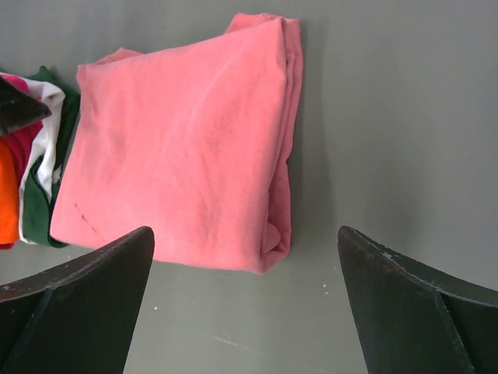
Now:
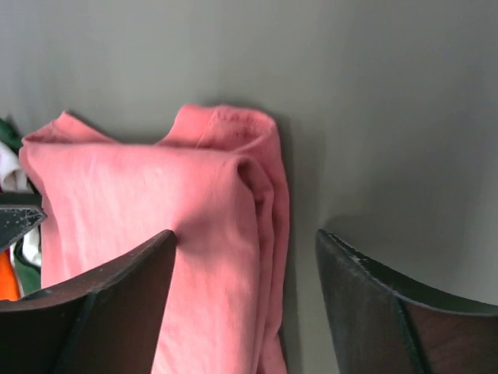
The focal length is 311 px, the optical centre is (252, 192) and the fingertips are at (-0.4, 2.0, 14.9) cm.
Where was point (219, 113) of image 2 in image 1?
[263, 15]
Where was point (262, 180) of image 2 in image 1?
[290, 44]
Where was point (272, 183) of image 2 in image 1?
[294, 51]
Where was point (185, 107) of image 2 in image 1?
[238, 14]
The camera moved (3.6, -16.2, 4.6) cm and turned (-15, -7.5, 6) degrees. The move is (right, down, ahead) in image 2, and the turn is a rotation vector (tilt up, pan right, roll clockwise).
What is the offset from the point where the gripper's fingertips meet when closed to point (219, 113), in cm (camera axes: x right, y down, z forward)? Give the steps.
Match in image 1: (263, 15)
Lens distortion: small
With the camera's turn undone = (263, 15) rotated by (15, 7.5, -6) degrees = (283, -121)
Shift in y = -121 - 113 = -234 px
Pixels from centre = -121 - 192 = -313 px
Depth = (focal length * move down - pixels from centre * move ahead) / shift = (311 * (-16.2) - (-313) * 4.6) / (-234) = (-5038.2 - (-1439.8)) / (-234) = -3598.4 / (-234) = 15.4 cm
Right of the camera = (x - centre x) * depth / focal length = (219 - 252) * 15.4 / 311 = -1.6 cm
Down from the camera = (y - centre y) * depth / focal length = (113 - 192) * 15.4 / 311 = -3.9 cm
From the fingertips = (right, down, depth) - fingertips = (-1.6, -3.9, 15.4) - (-0.4, 2.0, 14.9) = (-1.2, -5.9, 0.5) cm
Between the fingers? no
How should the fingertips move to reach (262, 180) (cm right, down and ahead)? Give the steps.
Match in image 1: (290, 44)
Lens distortion: small
With the camera's turn undone = (290, 44) rotated by (15, 7.5, -6) degrees = (320, -85)
Shift in y = -85 - 180 = -265 px
Pixels from centre = -85 - 192 = -277 px
Depth = (focal length * move down - pixels from centre * move ahead) / shift = (311 * (-16.2) - (-277) * 4.6) / (-265) = (-5038.2 - (-1274.2)) / (-265) = -3764 / (-265) = 14.2 cm
Right of the camera = (x - centre x) * depth / focal length = (262 - 252) * 14.2 / 311 = 0.5 cm
Down from the camera = (y - centre y) * depth / focal length = (180 - 192) * 14.2 / 311 = -0.5 cm
From the fingertips = (right, down, depth) - fingertips = (0.5, -0.5, 14.2) - (-0.4, 2.0, 14.9) = (0.9, -2.5, -0.7) cm
Between the fingers? no
